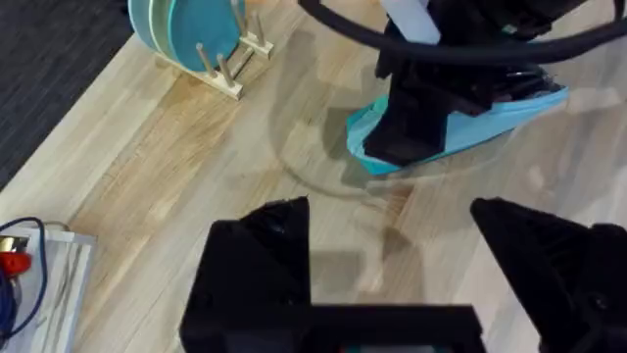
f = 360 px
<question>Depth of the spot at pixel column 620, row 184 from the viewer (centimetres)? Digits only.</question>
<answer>41.9</answer>
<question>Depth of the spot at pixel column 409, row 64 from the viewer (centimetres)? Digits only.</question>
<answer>23.5</answer>
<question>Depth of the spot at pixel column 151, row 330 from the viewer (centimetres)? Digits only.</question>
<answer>37.2</answer>
